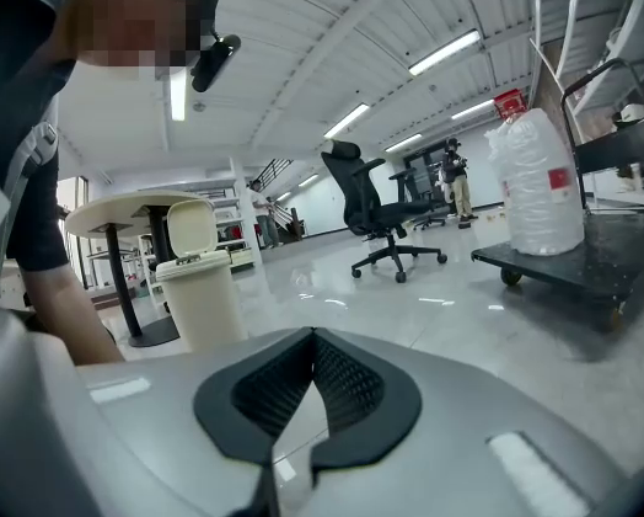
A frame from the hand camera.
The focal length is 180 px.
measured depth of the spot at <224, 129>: 2.93 meters.
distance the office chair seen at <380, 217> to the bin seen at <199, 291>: 1.01 meters.
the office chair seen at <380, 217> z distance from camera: 1.10 meters.
